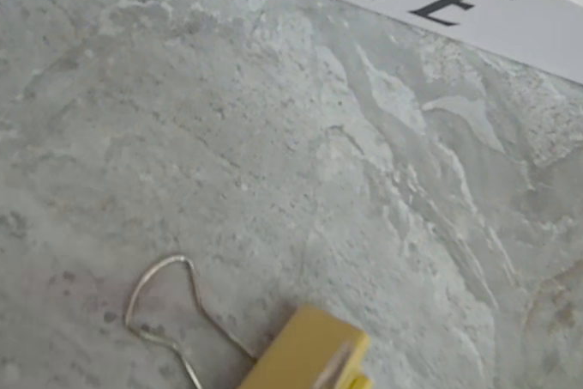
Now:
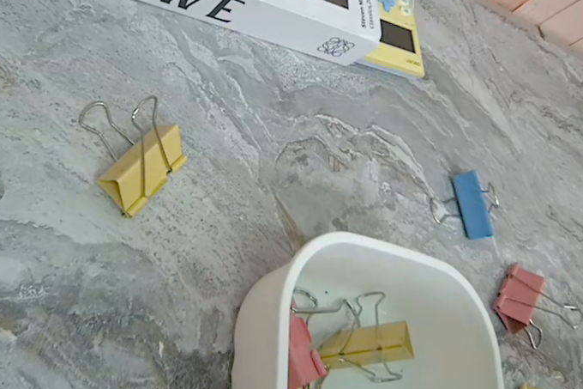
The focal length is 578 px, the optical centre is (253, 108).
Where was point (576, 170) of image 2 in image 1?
out of view
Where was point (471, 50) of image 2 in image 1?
out of view
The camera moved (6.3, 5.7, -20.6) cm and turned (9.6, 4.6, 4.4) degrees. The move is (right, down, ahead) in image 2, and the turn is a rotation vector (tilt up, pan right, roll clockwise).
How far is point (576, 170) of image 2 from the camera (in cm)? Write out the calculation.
In image 1: out of view, so can't triangulate
Depth by eye: about 59.5 cm
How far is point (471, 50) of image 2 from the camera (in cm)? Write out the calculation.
In image 1: out of view, so can't triangulate
Depth by eye: about 56.2 cm
